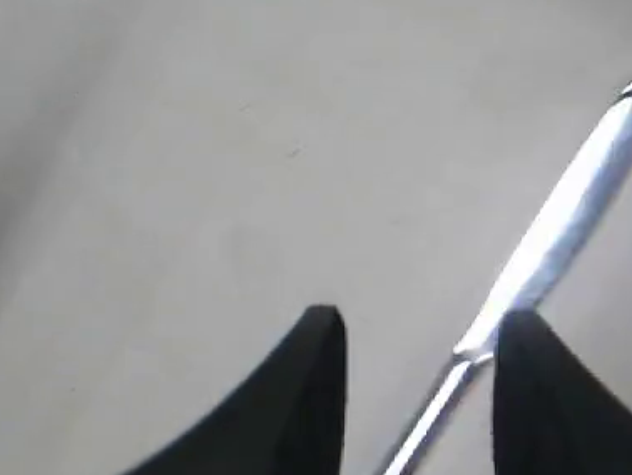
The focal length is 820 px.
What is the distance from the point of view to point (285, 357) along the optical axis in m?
0.10

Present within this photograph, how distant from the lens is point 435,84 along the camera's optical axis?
0.28m

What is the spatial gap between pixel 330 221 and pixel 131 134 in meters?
0.10

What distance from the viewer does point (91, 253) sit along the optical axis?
0.34 metres

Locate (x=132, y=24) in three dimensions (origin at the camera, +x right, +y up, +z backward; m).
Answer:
(-0.075, 0.088, -0.341)

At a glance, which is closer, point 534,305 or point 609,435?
point 609,435

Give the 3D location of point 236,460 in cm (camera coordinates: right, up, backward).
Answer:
(-0.7, -2.0, -7.8)

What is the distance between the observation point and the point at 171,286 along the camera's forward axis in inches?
12.78

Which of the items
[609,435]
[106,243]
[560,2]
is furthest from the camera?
[106,243]

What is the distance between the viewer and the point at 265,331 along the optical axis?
305mm

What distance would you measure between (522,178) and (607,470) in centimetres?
19.7

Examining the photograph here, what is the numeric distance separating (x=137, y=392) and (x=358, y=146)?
4.99 inches

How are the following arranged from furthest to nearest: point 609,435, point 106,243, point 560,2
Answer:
point 106,243, point 560,2, point 609,435

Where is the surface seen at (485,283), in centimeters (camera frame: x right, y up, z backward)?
(5.6, -1.5, -26.9)

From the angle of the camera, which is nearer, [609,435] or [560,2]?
[609,435]

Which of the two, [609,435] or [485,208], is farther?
[485,208]

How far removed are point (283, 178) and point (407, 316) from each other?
0.227 feet

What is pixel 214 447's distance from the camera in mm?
81

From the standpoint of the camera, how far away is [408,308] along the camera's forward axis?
11.07 inches

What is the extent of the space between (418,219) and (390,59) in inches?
2.29

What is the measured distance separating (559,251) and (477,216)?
2.9 centimetres

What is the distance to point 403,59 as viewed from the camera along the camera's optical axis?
28.4 cm

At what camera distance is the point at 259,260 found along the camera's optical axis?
30.8cm
